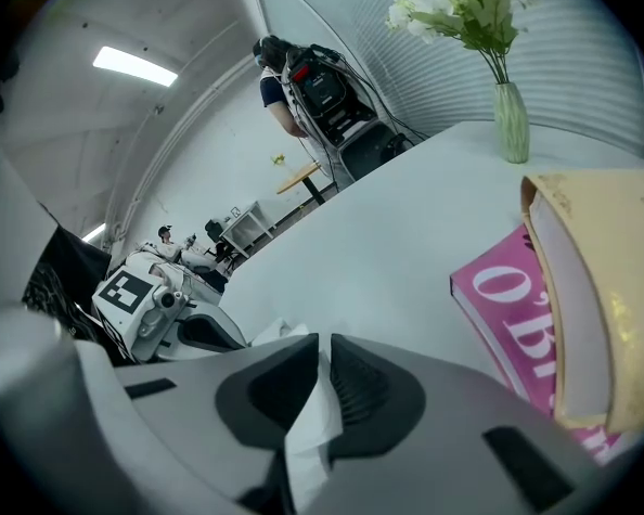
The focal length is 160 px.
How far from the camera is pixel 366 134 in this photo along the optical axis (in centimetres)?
58.6

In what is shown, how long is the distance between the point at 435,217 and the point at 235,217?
13.328 ft

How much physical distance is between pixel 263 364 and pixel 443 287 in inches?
6.22

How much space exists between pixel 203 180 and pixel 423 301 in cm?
432.3

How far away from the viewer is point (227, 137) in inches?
100.53

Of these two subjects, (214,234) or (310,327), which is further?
(214,234)

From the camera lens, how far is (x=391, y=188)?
1.043 ft

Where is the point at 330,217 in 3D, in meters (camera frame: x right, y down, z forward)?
(0.020, -0.099, 0.395)

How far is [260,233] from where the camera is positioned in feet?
12.33

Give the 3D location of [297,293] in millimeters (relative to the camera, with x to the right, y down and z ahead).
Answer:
(-40, 59, 263)

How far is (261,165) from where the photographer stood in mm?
2936

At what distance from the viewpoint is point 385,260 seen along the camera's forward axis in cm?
20.1

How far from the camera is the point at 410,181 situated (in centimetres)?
29.2

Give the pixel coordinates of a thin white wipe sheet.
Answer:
(309, 432)

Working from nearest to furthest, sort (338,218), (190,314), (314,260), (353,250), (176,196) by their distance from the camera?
(190,314) → (353,250) → (314,260) → (338,218) → (176,196)

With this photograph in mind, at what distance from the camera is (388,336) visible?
0.14m

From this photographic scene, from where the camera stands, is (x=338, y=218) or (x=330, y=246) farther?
(x=338, y=218)

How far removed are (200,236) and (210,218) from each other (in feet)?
2.28
